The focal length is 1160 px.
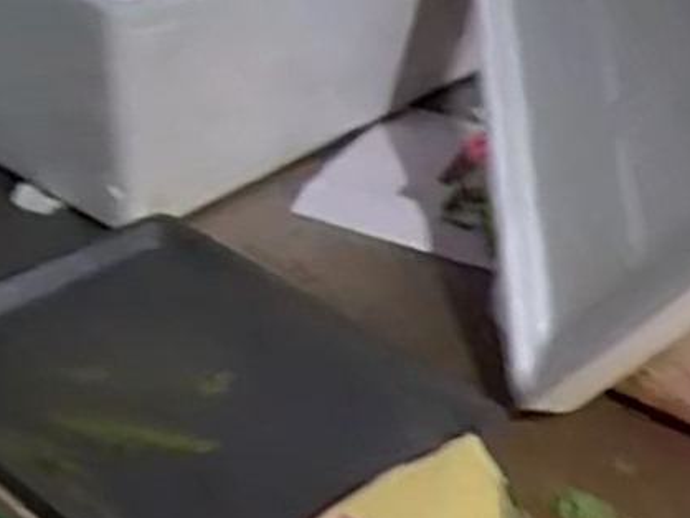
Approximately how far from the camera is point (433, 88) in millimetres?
1584

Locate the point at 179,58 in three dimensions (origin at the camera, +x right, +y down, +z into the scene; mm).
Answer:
(-159, -193, 1152)

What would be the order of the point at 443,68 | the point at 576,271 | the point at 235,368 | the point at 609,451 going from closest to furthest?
the point at 235,368 < the point at 609,451 < the point at 576,271 < the point at 443,68

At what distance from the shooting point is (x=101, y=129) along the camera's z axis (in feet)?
4.107

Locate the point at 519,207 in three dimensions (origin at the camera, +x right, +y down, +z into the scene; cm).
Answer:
(16.5, -4.9, 109.1)

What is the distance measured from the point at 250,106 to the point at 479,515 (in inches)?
26.04

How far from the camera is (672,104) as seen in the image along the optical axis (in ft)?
3.043

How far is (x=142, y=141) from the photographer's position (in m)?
1.245

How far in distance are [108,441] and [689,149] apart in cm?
53.1

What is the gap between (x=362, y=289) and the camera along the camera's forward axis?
3.600 feet

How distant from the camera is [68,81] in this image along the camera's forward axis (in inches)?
47.41

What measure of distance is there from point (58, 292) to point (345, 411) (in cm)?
24.3

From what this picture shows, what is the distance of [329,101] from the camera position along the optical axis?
4.589ft

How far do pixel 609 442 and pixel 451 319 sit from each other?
0.222 meters

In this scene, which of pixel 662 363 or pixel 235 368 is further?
pixel 662 363

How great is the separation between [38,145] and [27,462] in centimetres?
69.0

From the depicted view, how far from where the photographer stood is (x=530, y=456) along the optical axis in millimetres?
877

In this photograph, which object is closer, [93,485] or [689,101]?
[93,485]

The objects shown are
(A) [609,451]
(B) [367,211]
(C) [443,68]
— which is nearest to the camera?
(A) [609,451]

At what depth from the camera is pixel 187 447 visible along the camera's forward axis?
28.32 inches

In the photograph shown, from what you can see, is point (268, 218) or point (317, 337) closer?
point (317, 337)

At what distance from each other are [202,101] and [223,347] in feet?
1.539

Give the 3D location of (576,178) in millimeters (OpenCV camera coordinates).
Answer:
(208, -72, 1032)
